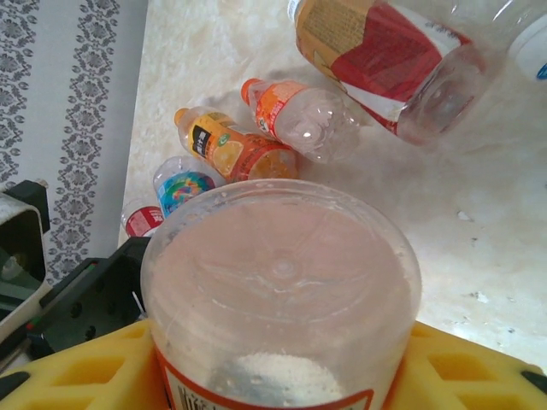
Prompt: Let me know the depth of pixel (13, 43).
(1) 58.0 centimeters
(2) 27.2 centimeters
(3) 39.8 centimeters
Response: (1)

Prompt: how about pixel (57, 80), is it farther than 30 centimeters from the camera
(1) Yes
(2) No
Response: (1)

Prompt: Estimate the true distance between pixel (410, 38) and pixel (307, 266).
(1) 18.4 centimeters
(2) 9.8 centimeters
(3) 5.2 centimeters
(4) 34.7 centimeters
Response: (1)

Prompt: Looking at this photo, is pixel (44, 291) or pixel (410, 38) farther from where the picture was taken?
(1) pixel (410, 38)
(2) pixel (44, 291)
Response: (1)

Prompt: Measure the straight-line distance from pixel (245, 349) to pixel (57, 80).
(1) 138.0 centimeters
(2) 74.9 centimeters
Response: (2)

